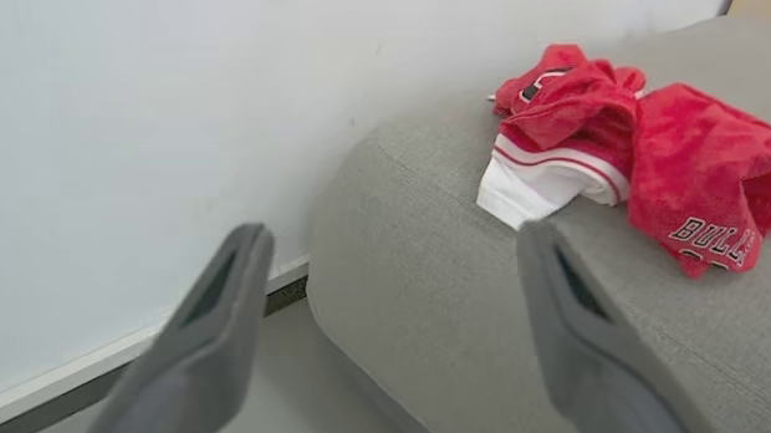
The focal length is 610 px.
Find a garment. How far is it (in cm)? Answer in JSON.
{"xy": [729, 181], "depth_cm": 38.9}
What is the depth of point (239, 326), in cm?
8.7
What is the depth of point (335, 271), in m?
0.619
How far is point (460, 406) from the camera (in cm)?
53.1
